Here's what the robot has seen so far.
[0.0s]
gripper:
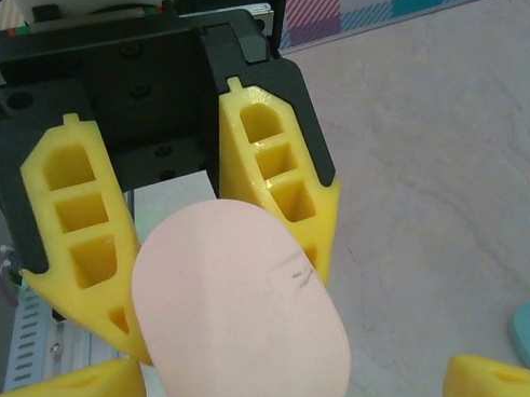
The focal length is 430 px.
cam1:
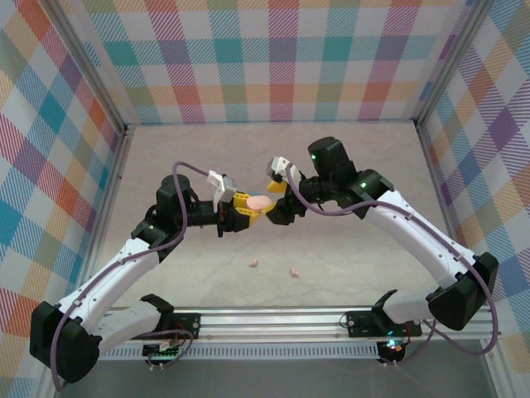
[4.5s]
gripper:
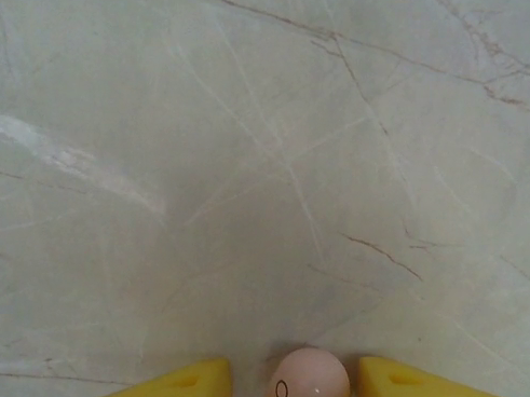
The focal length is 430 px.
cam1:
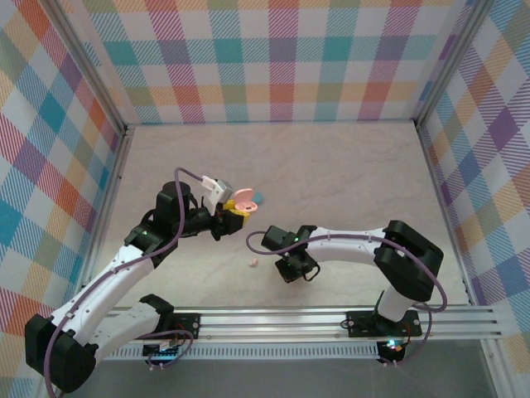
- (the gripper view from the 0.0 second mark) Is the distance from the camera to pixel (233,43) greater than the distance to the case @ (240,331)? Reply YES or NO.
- YES.
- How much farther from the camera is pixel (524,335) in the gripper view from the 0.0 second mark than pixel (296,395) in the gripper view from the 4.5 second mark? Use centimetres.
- 24.5 cm.
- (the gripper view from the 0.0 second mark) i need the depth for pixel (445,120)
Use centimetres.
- ~50.0 cm.
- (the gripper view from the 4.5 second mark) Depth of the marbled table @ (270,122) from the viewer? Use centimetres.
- ~7.4 cm.
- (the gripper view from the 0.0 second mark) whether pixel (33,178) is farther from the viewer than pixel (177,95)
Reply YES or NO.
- NO.
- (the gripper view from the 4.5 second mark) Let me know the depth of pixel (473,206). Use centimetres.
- ~7.6 cm.
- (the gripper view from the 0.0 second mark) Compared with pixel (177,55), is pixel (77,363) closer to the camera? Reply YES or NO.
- NO.
